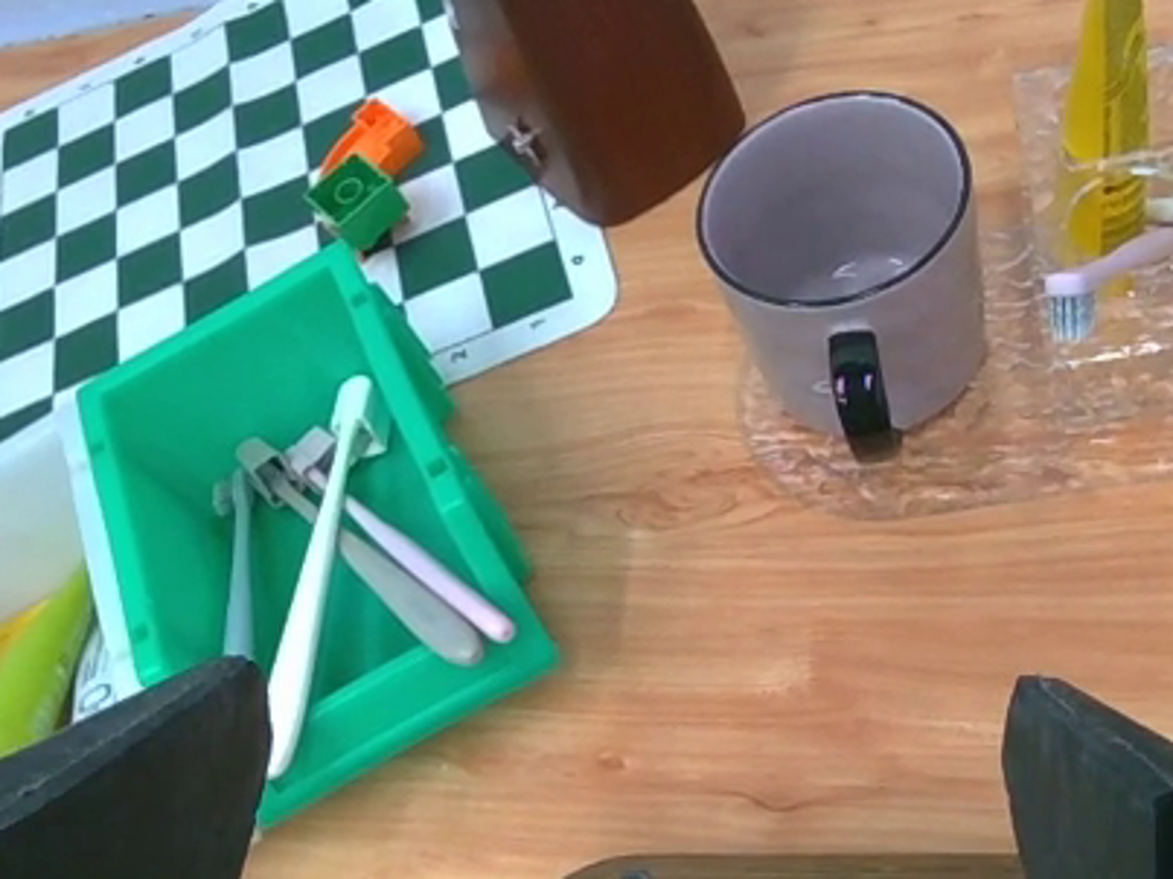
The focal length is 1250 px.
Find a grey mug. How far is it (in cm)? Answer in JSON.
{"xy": [833, 219], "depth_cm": 45.9}
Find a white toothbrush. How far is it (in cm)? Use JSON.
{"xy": [295, 662], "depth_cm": 42.1}
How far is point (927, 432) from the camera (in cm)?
45.1
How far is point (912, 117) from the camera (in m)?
0.407
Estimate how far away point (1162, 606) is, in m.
0.399
